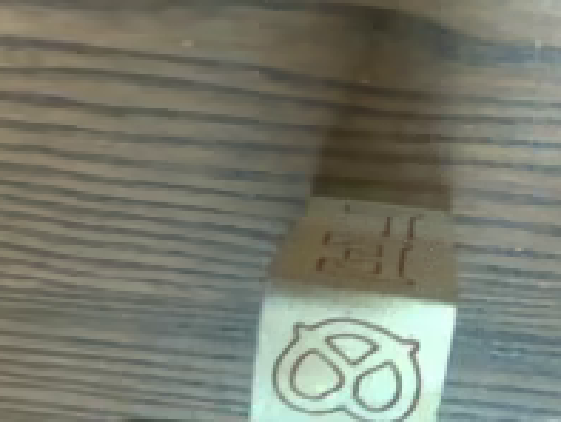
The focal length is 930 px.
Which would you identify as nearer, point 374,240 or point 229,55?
point 374,240

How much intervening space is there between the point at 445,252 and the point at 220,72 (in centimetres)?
6.6

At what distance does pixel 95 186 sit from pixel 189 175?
2.2 centimetres

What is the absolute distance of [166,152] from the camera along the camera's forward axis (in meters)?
0.203

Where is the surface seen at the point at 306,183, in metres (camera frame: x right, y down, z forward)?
(0.005, -0.006, 0.200)

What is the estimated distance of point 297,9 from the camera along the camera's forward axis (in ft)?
0.626

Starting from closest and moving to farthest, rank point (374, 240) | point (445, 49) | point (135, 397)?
point (374, 240), point (445, 49), point (135, 397)

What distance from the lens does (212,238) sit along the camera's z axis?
0.679 feet

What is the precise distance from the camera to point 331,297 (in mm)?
142

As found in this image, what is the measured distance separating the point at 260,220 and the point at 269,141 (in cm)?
1.8

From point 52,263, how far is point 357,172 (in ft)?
0.245

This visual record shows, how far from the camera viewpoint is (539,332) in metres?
0.201

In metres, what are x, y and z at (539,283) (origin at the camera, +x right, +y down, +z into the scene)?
(0.055, 0.016, 0.198)

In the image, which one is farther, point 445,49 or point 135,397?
point 135,397

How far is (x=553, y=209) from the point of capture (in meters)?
0.193

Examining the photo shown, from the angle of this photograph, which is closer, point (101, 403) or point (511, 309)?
point (511, 309)

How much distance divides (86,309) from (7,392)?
0.033 meters

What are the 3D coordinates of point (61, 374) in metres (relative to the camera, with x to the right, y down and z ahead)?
(-0.054, 0.040, 0.223)

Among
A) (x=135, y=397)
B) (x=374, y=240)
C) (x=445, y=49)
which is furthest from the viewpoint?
(x=135, y=397)

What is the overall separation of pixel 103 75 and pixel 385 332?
0.307 ft

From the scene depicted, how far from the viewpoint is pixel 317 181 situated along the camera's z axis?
0.200 m

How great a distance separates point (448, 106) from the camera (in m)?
0.191

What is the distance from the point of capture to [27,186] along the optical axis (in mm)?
211
